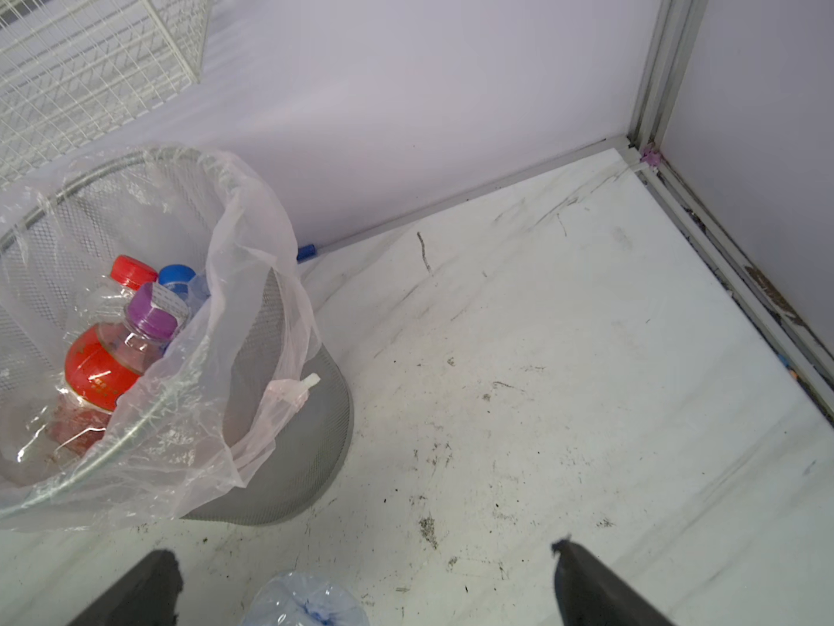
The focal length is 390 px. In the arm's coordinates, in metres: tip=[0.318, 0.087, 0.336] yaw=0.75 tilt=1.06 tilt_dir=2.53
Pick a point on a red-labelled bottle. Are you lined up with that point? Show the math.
Red-labelled bottle: at (96, 370)
Going straight down, the gripper lands at: (481, 590)
Offset right in the image ≈ -0.181 m
Offset up in the image ≈ 0.103 m
Image right, in the arm's axes = (cos(yaw), sin(yaw)) = (cos(0.75), sin(0.75)) = (0.732, 0.682)
Image up, in the arm's axes = (-sin(yaw), cos(yaw)) = (-0.682, 0.732)
Move = offset right × image right + offset up × image up = -0.181 × (0.732, 0.682) + 0.103 × (-0.682, 0.732) = (-0.203, -0.048) m
New position = tip + move = (0.318, 0.087) + (-0.203, -0.048) = (0.115, 0.039) m
Distance to move = √((-0.203)² + (-0.048)²) = 0.209 m
Lined up (within 0.02 m)? 0.209 ≥ 0.02, so no
